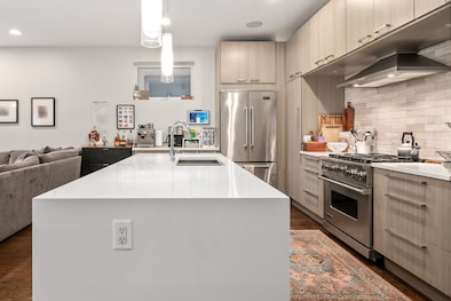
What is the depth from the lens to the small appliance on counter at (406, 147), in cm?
266.0
